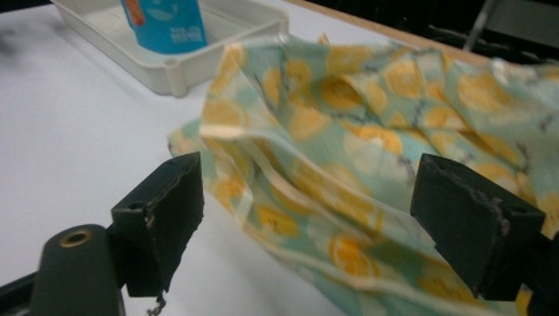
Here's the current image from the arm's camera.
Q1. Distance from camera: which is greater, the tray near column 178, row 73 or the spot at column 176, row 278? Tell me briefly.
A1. The tray near column 178, row 73.

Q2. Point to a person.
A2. This image doesn't seem to have a person in it.

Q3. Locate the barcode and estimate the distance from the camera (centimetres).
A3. I don't see any barcode in this image.

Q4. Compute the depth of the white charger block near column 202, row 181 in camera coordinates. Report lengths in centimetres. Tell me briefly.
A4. No white charger block in view, so I can't say.

